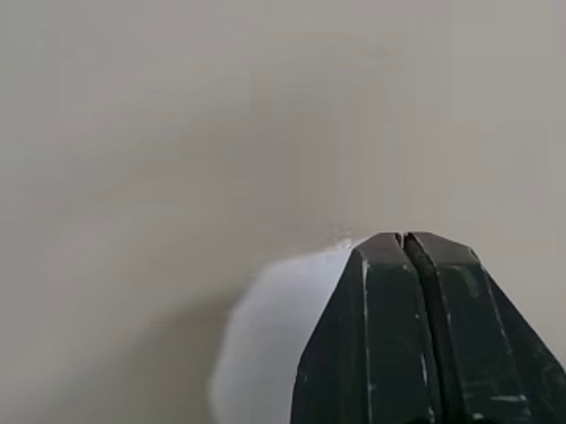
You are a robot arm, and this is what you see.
Checking: how far is the surface at (418,268) from the surface at (403,285)? Answer in inches.
roughly 0.2 inches
Checking: how far is the surface at (440,378) from the surface at (386,272)? Answer in inches.
roughly 0.6 inches
Checking: how far is the surface at (454,283) from the surface at (533,385)? Answer in inches.
roughly 0.6 inches
What's the depth of the surface at (386,272) in this frame? Answer in inches.
roughly 3.0 inches
Camera-to-surface at (517,352) range? Answer in inches.
roughly 2.6 inches
the surface at (403,285) further than 1.6 inches from cam
yes
